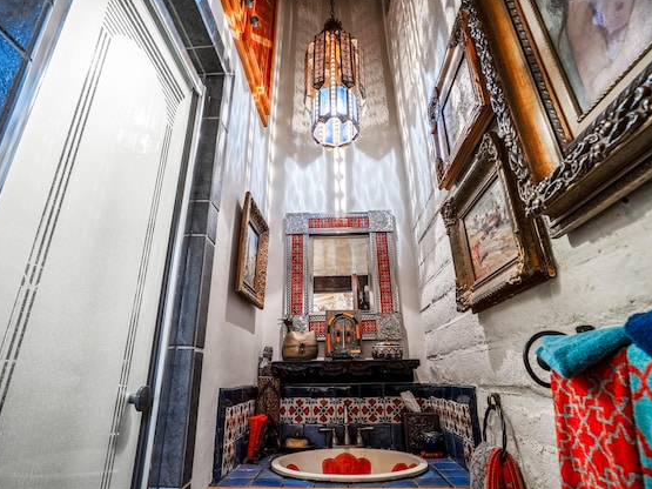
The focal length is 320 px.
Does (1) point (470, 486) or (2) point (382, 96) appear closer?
(1) point (470, 486)

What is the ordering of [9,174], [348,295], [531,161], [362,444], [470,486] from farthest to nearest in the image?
[348,295] > [362,444] > [470,486] > [531,161] > [9,174]

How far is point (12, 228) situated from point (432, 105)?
1.61 meters

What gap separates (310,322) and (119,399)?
50.4 inches

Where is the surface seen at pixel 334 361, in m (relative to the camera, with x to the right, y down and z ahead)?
(0.04, 0.63, 1.74)

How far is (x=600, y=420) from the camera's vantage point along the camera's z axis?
1.49 ft

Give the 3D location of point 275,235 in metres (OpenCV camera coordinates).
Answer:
(-0.36, -0.06, 2.28)

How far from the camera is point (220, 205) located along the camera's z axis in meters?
1.36

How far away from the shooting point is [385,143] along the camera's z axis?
8.51 feet

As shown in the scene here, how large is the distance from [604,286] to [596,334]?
0.21m

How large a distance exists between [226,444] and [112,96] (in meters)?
1.25

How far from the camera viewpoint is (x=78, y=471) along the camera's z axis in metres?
0.73

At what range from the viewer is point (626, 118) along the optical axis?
0.48 meters

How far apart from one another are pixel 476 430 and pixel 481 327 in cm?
37

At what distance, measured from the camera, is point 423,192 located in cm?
195

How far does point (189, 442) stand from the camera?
1.00m

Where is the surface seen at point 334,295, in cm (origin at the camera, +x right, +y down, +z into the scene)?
(5, 34, 216)

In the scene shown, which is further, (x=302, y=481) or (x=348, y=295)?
(x=348, y=295)

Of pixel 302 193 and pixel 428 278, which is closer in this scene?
pixel 428 278

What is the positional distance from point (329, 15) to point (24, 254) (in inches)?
135

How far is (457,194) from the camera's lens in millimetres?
1266

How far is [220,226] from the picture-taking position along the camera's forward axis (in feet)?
4.46

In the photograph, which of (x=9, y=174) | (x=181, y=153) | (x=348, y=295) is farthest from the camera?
(x=348, y=295)
